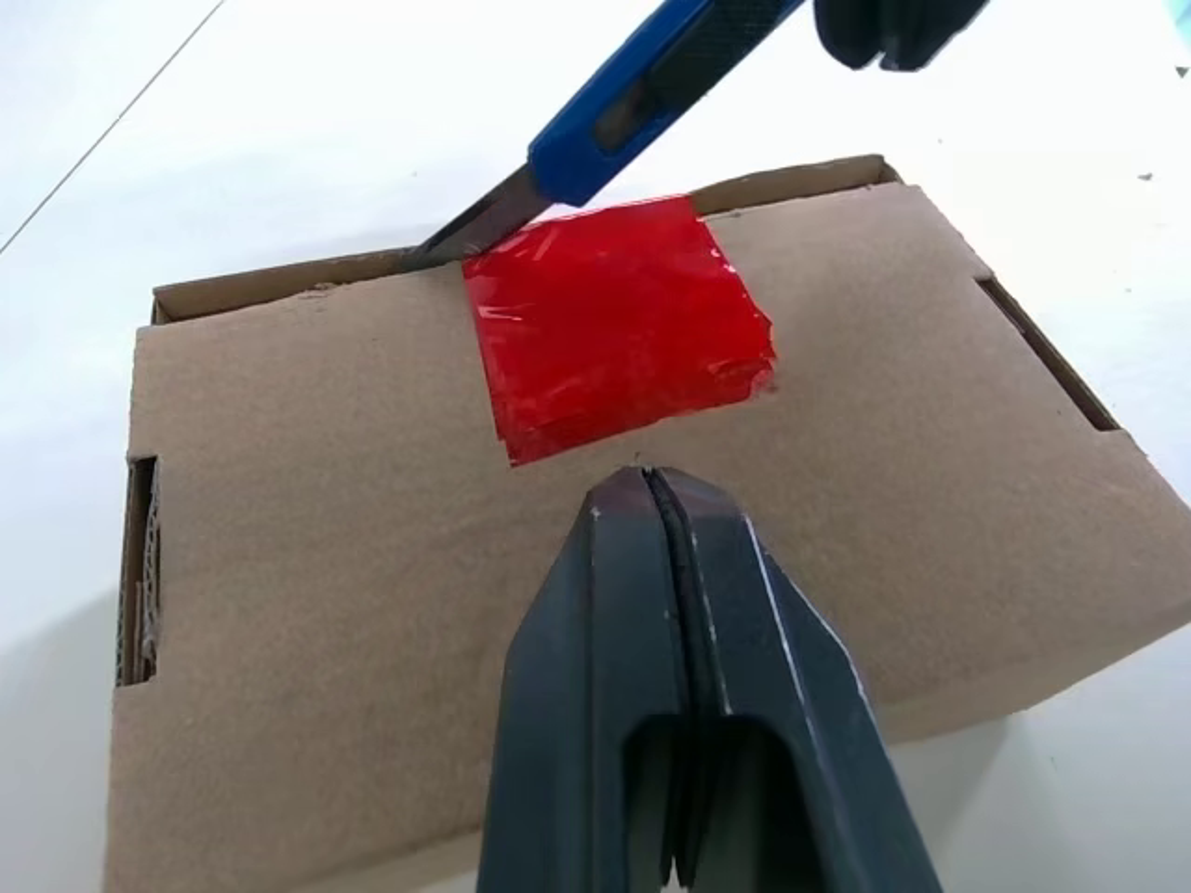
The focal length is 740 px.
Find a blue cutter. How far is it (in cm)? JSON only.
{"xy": [693, 41], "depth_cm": 10.2}
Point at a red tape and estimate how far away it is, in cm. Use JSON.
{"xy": [618, 324], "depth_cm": 12.3}
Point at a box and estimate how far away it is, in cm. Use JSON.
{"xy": [341, 549], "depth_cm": 10.1}
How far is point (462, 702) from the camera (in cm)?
8.9
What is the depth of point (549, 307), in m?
0.12
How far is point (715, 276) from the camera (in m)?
0.13
